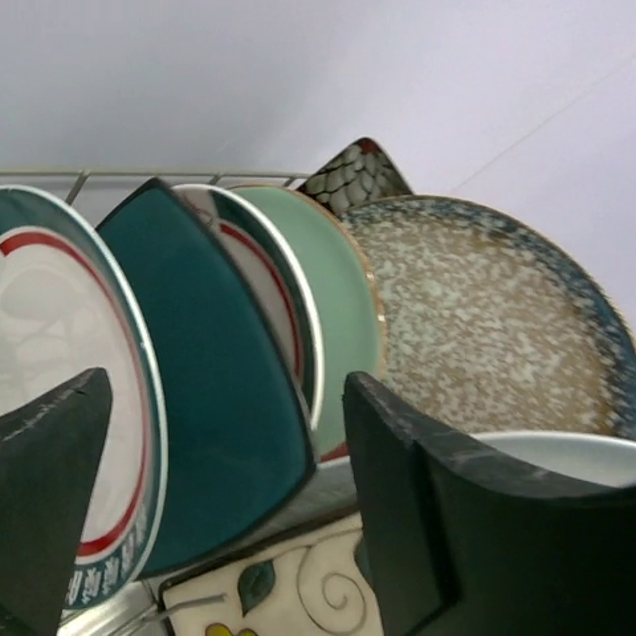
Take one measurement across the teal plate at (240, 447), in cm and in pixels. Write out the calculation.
Actual size ≈ 16.7 cm
Edges: (187, 205), (231, 542)
Size in pixels = √((231 − 187)² + (542 − 205)²) = 340 px
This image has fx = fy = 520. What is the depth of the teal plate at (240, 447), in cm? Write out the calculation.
Distance from the camera = focal length × actual size ÷ size in pixels = 520 × 16.7 ÷ 340 = 25.5 cm
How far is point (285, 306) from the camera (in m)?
0.27
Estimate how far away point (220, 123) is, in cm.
34.6
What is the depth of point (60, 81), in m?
0.25
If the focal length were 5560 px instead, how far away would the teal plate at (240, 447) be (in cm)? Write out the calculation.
Distance from the camera = focal length × actual size ÷ size in pixels = 5560 × 16.7 ÷ 340 = 273.1 cm
